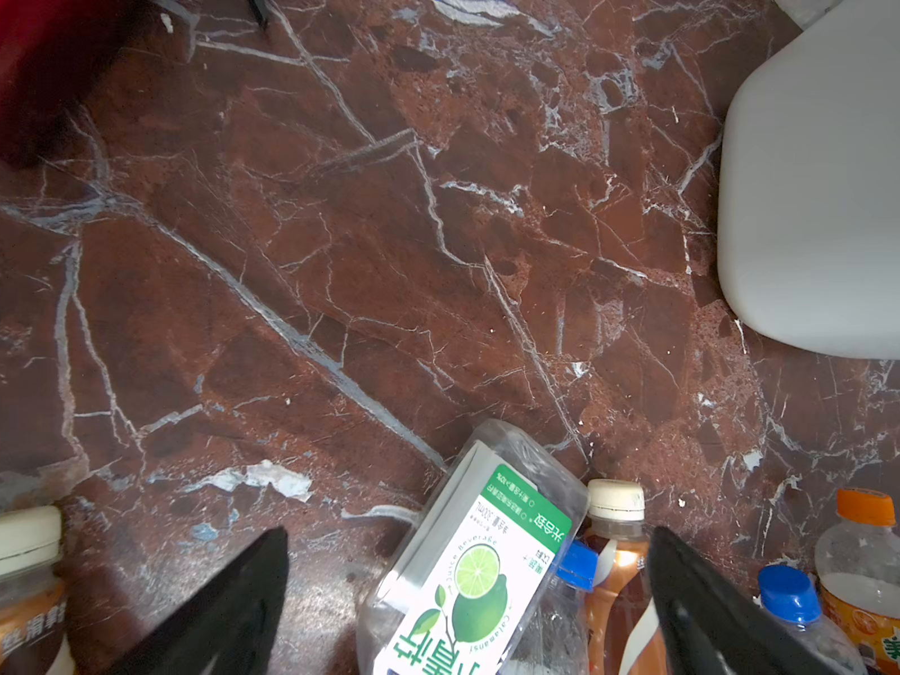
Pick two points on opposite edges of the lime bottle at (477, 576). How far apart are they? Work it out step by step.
Actual size ≈ 7.1 cm
Edge pixels: (410, 532), (534, 613)
Apparent size = √((534 − 410)² + (613 − 532)²) = 148 px
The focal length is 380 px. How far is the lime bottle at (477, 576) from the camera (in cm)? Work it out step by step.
Distance = focal length × actual size / apparent size = 380 × 7.1 / 148 = 18.2 cm
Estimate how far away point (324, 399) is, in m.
0.197
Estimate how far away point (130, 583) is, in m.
0.167
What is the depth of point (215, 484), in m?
0.179
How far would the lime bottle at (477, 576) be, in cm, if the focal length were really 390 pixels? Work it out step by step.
Distance = focal length × actual size / apparent size = 390 × 7.1 / 148 = 18.7 cm
